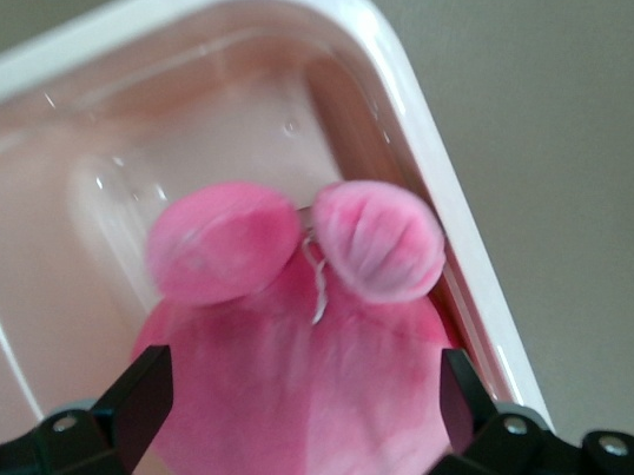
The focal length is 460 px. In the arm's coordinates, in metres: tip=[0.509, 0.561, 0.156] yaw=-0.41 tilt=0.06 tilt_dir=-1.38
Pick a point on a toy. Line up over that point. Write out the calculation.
Toy: at (304, 393)
Going straight down, the gripper lands at: (312, 328)
Gap right in the image ≈ -0.004 m
Gap up in the image ≈ -0.025 m
Image right, in the arm's axes = (cos(yaw), sin(yaw)) = (cos(-0.41), sin(-0.41)) = (0.917, -0.399)
Image up, in the arm's axes = (-sin(yaw), cos(yaw)) = (0.399, 0.917)
Move = gap right · image right + gap up · image up = -0.004 · (0.917, -0.399) + (-0.025) · (0.399, 0.917) = (-0.014, -0.021) m
New position = tip + move = (0.509, 0.561) + (-0.014, -0.021) = (0.495, 0.540) m
Length of the move = √((-0.014)² + (-0.021)²) = 0.025 m
Lined up before the move (within 0.02 m)? 0.025 ≥ 0.02, so no
